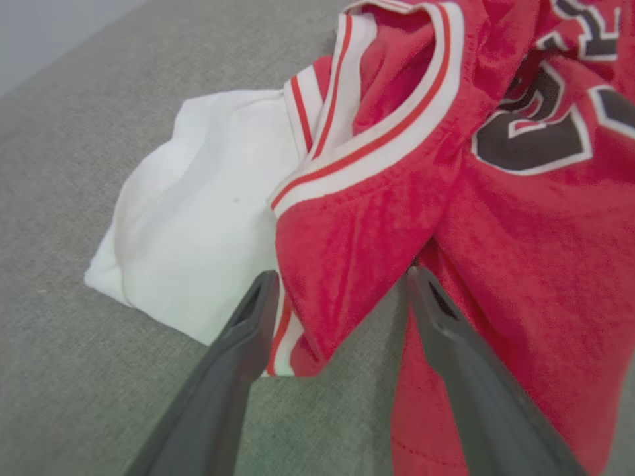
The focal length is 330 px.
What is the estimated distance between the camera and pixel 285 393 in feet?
0.44

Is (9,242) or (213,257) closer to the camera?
(213,257)

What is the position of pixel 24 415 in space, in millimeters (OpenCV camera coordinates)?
(-122, 74, 140)

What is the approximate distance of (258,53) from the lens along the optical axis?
0.732 feet

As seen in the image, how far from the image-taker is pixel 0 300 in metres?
0.17

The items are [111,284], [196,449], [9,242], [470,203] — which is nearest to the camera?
[196,449]

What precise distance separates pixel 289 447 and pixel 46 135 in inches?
9.34

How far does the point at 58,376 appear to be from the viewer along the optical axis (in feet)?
0.48

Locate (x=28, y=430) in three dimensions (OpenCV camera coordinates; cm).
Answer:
(-11.8, 7.9, 13.7)

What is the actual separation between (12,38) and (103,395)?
38.6 cm

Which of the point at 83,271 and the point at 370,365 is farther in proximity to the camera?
the point at 83,271

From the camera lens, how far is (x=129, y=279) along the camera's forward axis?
145 millimetres

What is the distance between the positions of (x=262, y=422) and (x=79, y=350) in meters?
0.09

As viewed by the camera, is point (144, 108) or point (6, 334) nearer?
point (6, 334)

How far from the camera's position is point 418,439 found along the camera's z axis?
4.63 inches

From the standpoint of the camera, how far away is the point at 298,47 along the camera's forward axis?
8.69 inches

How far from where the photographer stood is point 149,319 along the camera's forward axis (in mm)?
151

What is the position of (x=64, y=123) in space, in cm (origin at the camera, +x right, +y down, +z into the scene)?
(-16.5, -7.5, 21.9)

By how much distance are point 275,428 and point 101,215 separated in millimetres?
139

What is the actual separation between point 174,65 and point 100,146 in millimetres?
77

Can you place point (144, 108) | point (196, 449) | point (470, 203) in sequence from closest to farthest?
point (196, 449), point (470, 203), point (144, 108)

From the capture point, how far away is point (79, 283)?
0.533 ft

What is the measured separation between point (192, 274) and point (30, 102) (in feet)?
0.70
